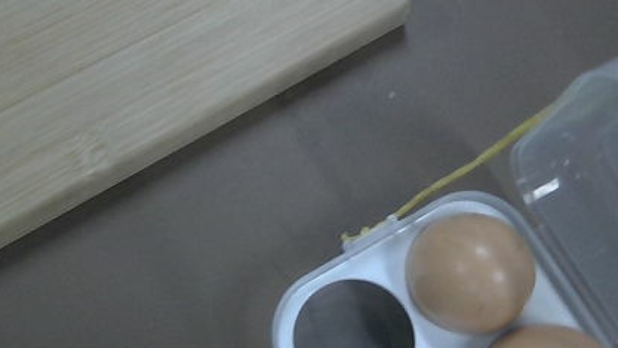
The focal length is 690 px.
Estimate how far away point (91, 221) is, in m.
0.269
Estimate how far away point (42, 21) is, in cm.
26.9
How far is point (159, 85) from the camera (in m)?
0.268
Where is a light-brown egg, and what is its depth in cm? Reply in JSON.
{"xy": [470, 264], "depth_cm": 21.9}
